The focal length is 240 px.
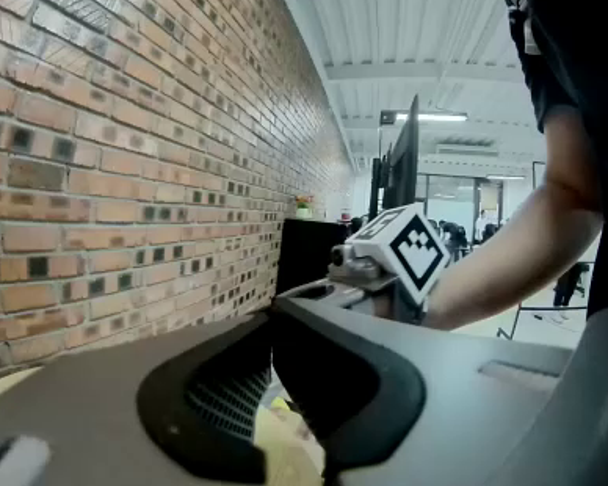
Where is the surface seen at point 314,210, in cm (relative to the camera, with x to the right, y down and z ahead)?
(8.6, -25.9, 193.0)

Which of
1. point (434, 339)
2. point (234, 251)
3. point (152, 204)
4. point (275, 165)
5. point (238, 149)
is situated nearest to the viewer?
point (434, 339)

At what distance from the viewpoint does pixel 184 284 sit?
30.23 inches

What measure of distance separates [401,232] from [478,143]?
17.011 ft

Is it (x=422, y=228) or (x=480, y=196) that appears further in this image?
(x=480, y=196)

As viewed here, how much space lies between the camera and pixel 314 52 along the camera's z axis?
1.778 meters

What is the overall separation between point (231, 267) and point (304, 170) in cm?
125.0

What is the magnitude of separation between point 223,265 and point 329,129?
2558 millimetres

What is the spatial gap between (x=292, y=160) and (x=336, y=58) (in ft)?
6.316

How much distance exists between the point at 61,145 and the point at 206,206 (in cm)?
52.8

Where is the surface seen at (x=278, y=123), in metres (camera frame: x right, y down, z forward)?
(-0.146, -0.718, 1.290)

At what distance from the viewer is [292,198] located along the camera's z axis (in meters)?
1.778

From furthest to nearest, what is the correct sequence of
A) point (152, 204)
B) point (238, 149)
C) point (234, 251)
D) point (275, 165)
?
point (275, 165) > point (234, 251) > point (238, 149) > point (152, 204)

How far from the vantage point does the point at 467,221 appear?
4.209 meters

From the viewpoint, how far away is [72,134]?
30.9cm

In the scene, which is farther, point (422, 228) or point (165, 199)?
point (165, 199)

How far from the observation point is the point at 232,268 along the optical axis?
1084 millimetres

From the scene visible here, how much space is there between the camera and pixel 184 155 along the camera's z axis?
64.3cm

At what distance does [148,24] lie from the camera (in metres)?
0.362

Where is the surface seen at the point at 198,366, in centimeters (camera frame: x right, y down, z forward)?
(-3.2, 4.0, 6.9)

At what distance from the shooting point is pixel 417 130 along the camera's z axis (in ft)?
3.226

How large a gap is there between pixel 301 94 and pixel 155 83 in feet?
4.676

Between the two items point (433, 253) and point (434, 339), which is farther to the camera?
point (433, 253)
